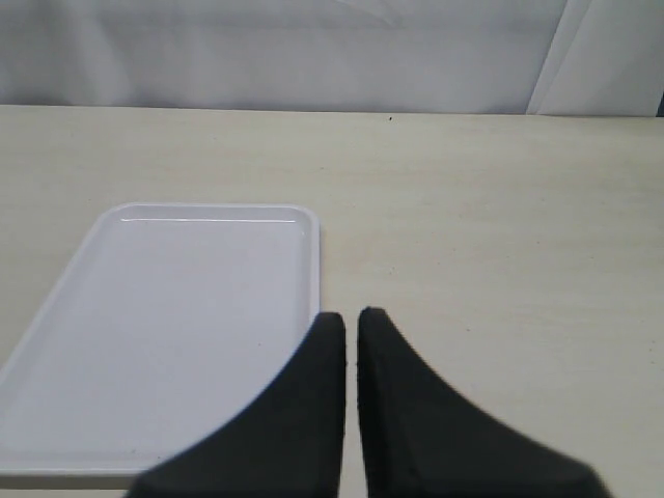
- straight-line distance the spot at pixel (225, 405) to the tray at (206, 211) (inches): 8.4
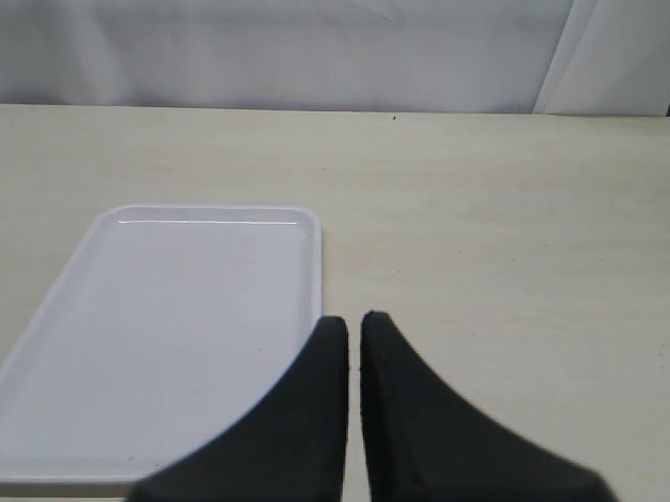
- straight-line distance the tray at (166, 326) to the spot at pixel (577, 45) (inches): 21.9
